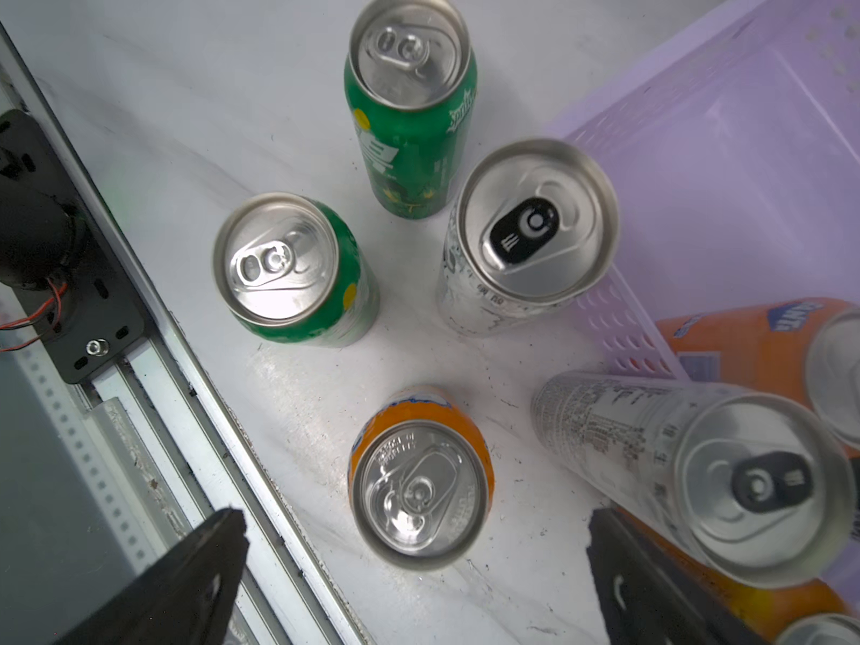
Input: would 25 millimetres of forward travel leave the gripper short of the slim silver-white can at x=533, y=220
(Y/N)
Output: Y
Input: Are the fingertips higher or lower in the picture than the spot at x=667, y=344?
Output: lower
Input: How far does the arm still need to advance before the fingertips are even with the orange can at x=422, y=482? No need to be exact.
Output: approximately 4 centimetres
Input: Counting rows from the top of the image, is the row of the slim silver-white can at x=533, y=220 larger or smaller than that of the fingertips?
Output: smaller
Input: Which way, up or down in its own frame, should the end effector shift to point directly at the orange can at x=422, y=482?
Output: down
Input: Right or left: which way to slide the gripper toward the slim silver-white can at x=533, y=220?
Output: right
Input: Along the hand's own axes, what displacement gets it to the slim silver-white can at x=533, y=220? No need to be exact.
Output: 4 centimetres right; 6 centimetres up; 6 centimetres forward
